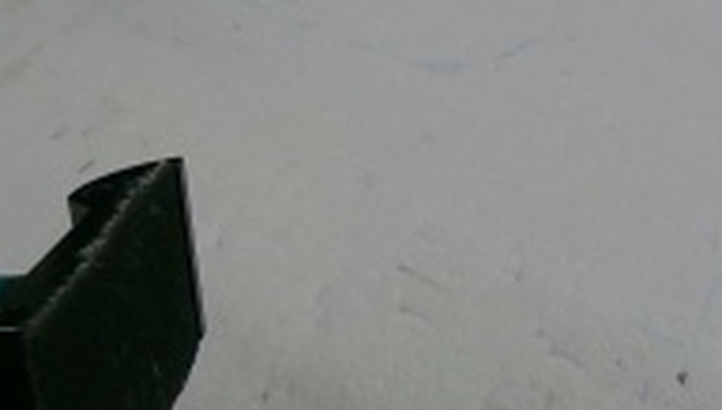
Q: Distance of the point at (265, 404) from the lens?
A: approx. 6.3 inches
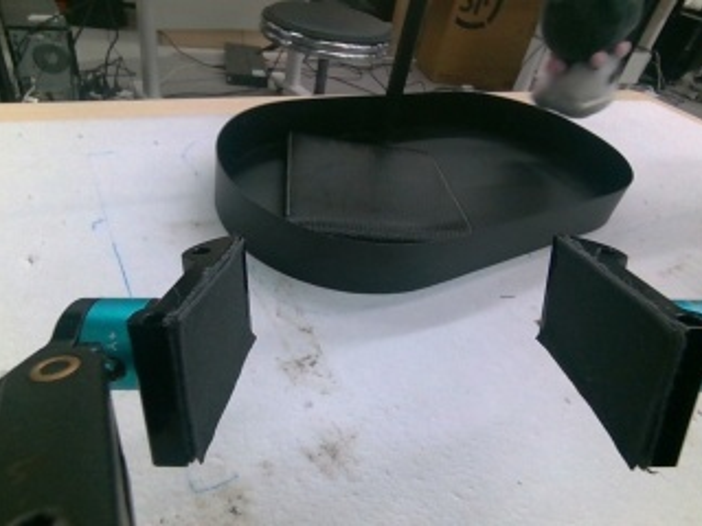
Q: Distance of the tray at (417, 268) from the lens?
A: approx. 8.8 inches
